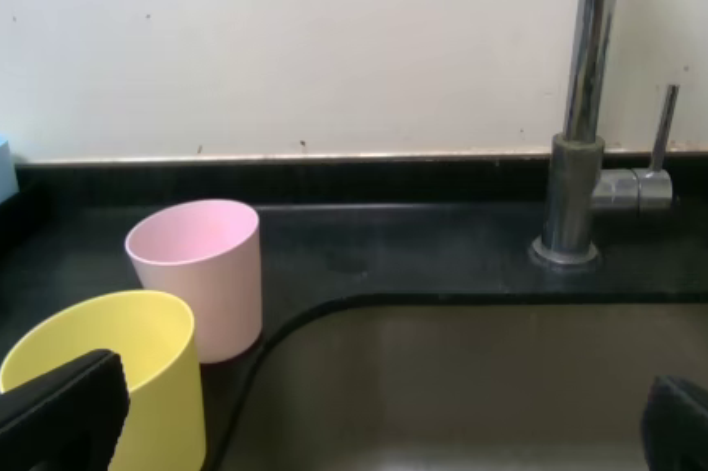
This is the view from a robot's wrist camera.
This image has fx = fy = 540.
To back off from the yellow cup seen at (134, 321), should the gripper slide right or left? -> right
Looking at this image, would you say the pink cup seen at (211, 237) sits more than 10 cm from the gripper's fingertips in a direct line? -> yes
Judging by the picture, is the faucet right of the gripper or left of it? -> right
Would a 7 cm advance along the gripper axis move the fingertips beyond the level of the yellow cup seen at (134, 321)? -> no
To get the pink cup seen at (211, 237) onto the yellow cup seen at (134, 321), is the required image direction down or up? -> down
